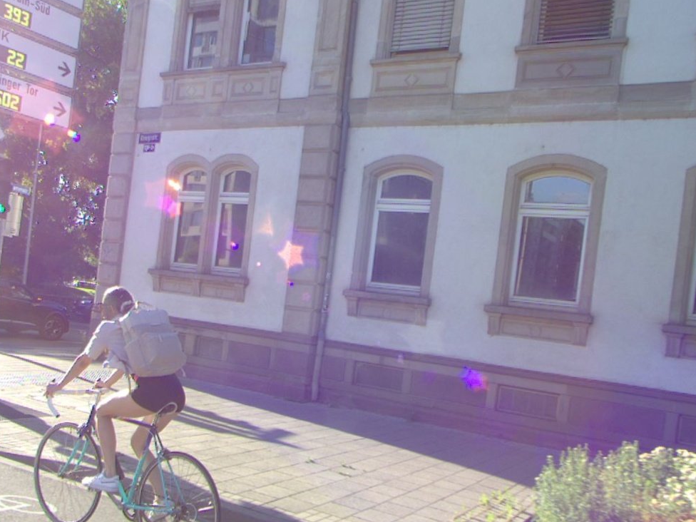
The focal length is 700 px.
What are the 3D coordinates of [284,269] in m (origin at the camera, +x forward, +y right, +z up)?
(12.02, -1.08, -0.16)

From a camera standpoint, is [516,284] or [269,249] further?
[269,249]

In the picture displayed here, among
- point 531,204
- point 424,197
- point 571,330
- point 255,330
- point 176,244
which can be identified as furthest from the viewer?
point 176,244

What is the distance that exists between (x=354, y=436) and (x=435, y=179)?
4204 mm

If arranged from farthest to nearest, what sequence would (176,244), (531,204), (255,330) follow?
(176,244) → (255,330) → (531,204)

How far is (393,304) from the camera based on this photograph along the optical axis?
11042 millimetres

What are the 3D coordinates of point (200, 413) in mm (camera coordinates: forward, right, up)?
(4078, -865, -866)

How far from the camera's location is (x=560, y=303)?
997 centimetres

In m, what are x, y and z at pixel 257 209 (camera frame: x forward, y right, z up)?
(12.40, -1.57, 0.85)

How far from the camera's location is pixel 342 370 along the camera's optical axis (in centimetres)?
1134

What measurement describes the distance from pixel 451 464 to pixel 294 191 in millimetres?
5929

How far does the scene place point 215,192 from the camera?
13.1m

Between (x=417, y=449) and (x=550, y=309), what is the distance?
304 cm

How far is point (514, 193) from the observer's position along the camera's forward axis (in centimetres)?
1029

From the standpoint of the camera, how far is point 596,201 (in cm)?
968

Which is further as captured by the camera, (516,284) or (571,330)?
(516,284)

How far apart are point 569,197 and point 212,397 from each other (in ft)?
24.0

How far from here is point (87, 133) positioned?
97.1 ft

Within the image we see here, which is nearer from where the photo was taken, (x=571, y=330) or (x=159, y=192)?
(x=571, y=330)

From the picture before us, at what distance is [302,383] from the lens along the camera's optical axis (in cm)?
1142

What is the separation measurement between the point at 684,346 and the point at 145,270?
377 inches

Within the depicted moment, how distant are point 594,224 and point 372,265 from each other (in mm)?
3564

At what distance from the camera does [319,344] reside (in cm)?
1148
